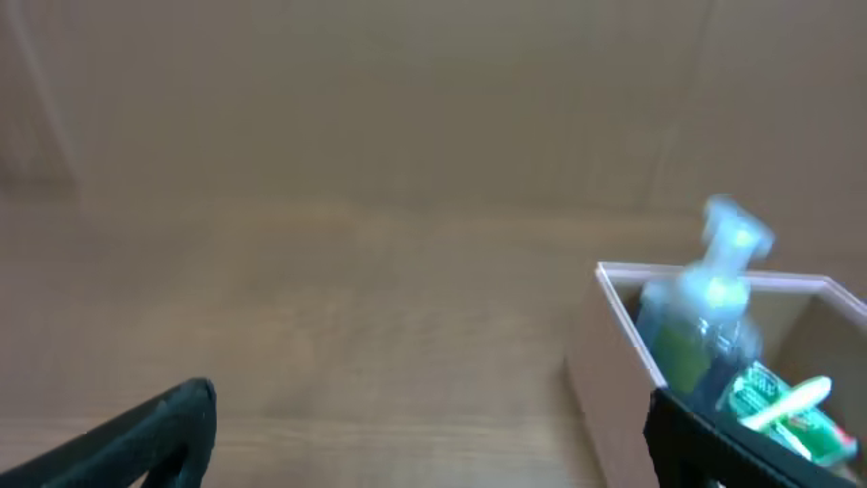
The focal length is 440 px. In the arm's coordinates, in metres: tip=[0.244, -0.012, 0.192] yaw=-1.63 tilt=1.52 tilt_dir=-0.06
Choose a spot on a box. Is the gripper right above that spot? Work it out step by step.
Box: pixel (612, 363)
Going straight down, the gripper lands: below the picture
Gap right in the picture ≈ 0.128 m
Gap up in the picture ≈ 0.152 m
Picture right, in the arm's axes = (cos(yaw), sin(yaw)) = (cos(-1.63), sin(-1.63)) = (-0.059, -0.998)
Picture up, in the arm's axes = (-sin(yaw), cos(yaw)) = (0.998, -0.059)
Move = gap right × picture right + gap up × picture up = 0.128 × (-0.059, -0.998) + 0.152 × (0.998, -0.059) = (0.144, -0.137) m
Goal = tip + move = (0.244, -0.012) + (0.144, -0.137) = (0.388, -0.149) m
Distance to move = √(0.144² + (-0.137)²) = 0.199 m
Lined up (within 0.02 m)? 0.199 ≥ 0.02, so no
